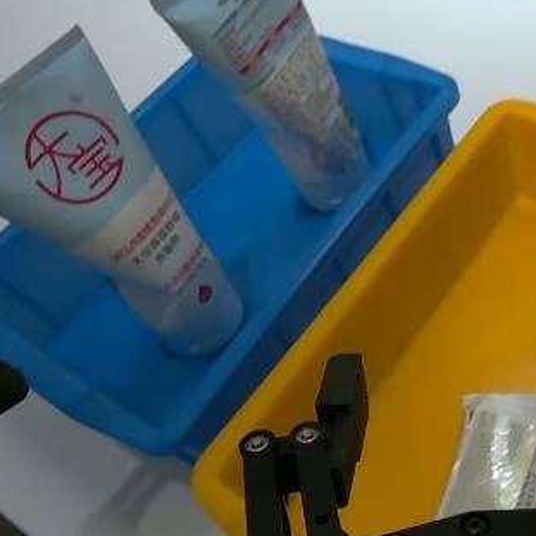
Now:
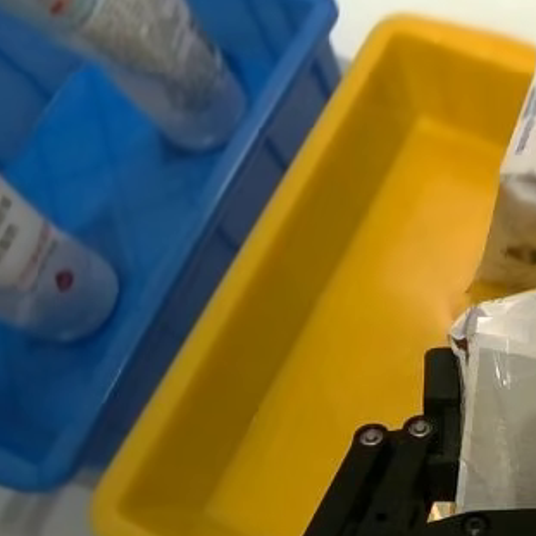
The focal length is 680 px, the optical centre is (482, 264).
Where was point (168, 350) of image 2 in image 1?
[278, 358]
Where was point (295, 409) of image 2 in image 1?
[378, 435]
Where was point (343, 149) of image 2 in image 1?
[450, 204]
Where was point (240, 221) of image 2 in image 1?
[355, 259]
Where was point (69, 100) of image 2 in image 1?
[231, 166]
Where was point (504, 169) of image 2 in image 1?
out of view
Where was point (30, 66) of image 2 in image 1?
[207, 135]
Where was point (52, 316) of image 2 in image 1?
[188, 324]
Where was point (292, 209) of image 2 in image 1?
[401, 244]
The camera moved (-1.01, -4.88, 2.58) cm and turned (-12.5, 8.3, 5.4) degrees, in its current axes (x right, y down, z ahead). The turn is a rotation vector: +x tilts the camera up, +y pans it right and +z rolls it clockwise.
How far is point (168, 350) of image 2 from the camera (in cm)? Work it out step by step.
Same point in image 1: (278, 358)
Lens distortion: small
With the camera's turn undone = (278, 358) rotated by (12.5, -8.3, -5.4) degrees = (171, 234)
Disparity in y = 234 − 350 = -116 px
Pixels from centre = 234 − 264 = -30 px
Depth = (focal length × move down − pixels from centre × move ahead) ÷ disparity = (680 × (-4.88) − (-30) × 2.58) ÷ (-116) = (-3318.4 − (-77.4)) ÷ (-116) = -3241 ÷ (-116) = 27.9 cm
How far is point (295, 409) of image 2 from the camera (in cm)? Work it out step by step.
Same point in image 1: (378, 435)
Lens distortion: small
With the camera's turn undone = (378, 435) rotated by (12.5, -8.3, -5.4) degrees = (289, 300)
Disparity in y = 300 − 409 = -109 px
Pixels from centre = 300 − 264 = 36 px
Depth = (focal length × move down − pixels from centre × move ahead) ÷ disparity = (680 × (-4.88) − 36 × 2.58) ÷ (-109) = (-3318.4 − 92.88) ÷ (-109) = -3411.28 ÷ (-109) = 31.3 cm
